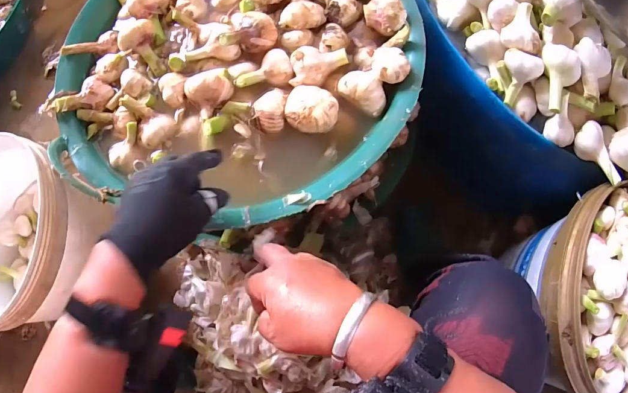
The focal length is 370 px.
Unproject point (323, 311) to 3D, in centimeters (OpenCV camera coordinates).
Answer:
(0.7, 7.7, 24.3)

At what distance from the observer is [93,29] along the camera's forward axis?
484mm

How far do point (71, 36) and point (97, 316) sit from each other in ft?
1.581

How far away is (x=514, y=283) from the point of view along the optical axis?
0.948ft

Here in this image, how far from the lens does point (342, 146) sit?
17.17 inches

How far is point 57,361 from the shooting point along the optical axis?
20.6 centimetres

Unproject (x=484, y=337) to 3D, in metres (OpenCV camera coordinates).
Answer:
(0.142, 0.108, 0.261)

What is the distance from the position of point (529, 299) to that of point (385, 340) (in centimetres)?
16.0

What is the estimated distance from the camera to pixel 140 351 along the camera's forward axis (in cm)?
26.1

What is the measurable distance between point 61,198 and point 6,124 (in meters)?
0.806

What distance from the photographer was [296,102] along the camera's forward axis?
42.7 cm

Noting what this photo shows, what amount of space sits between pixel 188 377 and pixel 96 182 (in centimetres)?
41.2

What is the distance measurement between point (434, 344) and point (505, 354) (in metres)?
0.079

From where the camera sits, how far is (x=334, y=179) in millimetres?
402

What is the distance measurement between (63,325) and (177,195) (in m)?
0.143

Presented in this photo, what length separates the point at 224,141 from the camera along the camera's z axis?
17.23 inches

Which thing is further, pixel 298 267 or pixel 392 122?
pixel 392 122

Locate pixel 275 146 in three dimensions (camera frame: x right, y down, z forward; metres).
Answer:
(-0.045, -0.060, 0.441)

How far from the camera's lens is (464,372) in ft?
0.743
